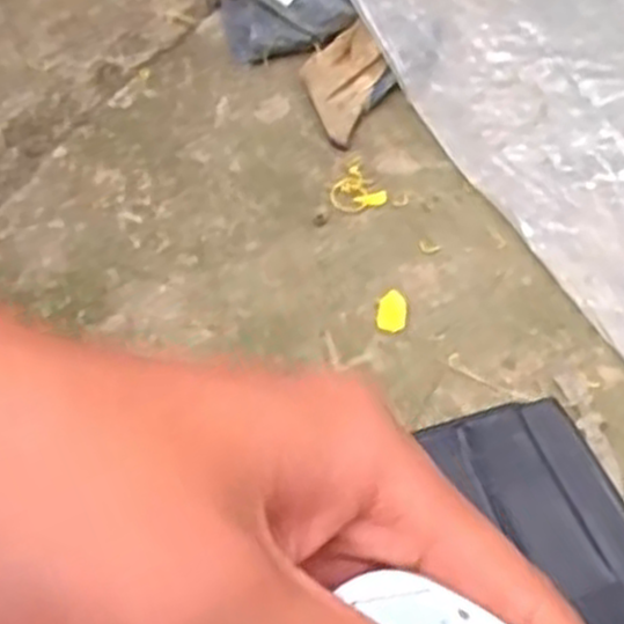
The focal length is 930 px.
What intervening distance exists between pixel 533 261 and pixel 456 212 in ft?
0.26

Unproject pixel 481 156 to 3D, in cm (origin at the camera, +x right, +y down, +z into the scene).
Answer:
(15.2, -13.9, 81.7)

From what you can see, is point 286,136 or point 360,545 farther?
point 286,136

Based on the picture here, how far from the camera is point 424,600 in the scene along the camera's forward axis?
0.16 metres

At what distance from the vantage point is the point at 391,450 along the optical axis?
0.16 m

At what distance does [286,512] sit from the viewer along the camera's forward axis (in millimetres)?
152

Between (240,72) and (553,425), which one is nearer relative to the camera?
(553,425)

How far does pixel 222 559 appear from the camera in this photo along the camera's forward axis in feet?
0.43

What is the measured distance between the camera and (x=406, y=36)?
87.2cm

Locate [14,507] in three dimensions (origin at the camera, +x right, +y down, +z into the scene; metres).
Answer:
(-0.041, 0.027, 0.133)

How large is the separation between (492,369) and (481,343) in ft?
0.08

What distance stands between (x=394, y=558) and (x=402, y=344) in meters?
0.57

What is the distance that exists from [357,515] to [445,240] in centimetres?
64.2

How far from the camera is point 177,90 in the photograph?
877 mm

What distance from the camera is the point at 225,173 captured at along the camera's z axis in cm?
82.1

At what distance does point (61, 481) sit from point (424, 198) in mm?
695

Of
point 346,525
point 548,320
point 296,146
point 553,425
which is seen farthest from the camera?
point 296,146

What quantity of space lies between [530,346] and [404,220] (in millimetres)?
154

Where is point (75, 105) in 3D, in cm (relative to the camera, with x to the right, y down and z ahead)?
(-22.1, -19.3, 85.4)

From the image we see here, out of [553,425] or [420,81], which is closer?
[553,425]

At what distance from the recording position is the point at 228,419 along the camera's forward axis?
15.0cm

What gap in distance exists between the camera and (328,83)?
85.1cm

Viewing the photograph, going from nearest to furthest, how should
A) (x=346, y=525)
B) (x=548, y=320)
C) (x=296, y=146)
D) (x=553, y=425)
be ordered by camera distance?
(x=346, y=525)
(x=553, y=425)
(x=548, y=320)
(x=296, y=146)
